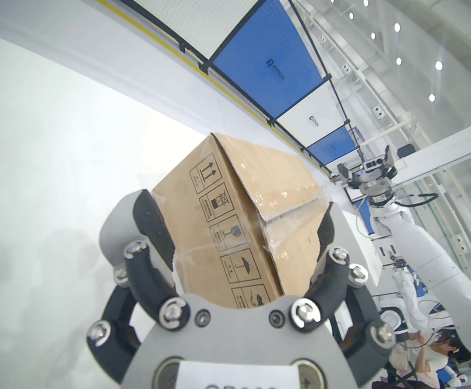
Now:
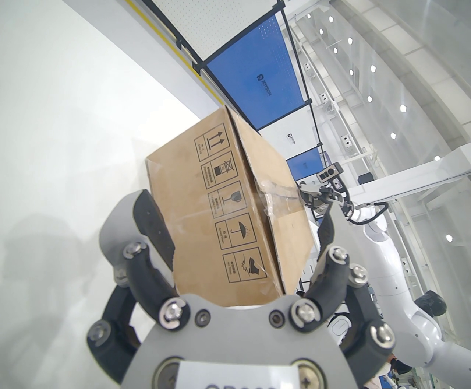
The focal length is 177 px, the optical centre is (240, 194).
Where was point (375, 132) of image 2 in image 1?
[411, 97]
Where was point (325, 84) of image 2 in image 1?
[345, 54]
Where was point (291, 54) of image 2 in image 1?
[301, 31]
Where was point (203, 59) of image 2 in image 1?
[208, 57]
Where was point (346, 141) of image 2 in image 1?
[379, 112]
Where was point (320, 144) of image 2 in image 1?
[347, 121]
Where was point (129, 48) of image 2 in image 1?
[133, 65]
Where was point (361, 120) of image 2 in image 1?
[392, 86]
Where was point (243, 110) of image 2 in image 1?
[258, 101]
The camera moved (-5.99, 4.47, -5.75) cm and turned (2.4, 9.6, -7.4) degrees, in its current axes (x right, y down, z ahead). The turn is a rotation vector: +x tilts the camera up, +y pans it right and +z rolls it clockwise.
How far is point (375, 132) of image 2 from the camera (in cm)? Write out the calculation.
Same point in image 1: (411, 97)
Lens distortion: too large to triangulate
Depth by eye ≈ 510.1 cm
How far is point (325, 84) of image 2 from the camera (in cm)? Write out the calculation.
Same point in image 1: (345, 54)
Lens distortion: too large to triangulate
Depth by eye ≈ 553.0 cm
